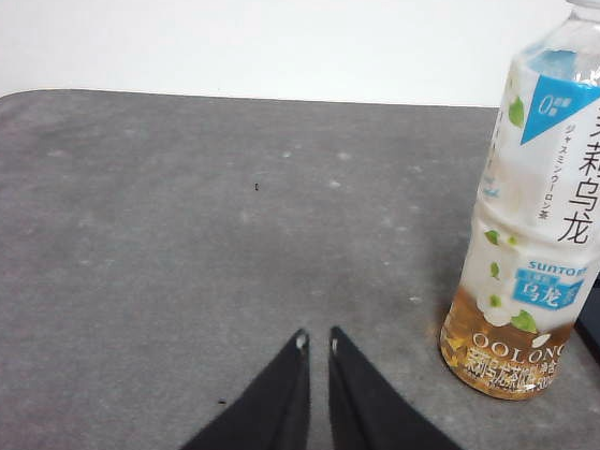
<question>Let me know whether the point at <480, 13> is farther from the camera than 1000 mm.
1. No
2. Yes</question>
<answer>1.</answer>
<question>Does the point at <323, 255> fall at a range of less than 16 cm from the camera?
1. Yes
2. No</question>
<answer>2.</answer>
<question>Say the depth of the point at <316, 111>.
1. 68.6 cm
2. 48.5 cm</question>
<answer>1.</answer>
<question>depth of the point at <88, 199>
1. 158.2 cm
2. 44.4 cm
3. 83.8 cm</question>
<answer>2.</answer>
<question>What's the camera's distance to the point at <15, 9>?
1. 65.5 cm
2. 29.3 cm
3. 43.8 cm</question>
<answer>1.</answer>
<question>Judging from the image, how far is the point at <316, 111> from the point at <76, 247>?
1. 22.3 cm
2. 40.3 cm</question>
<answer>2.</answer>
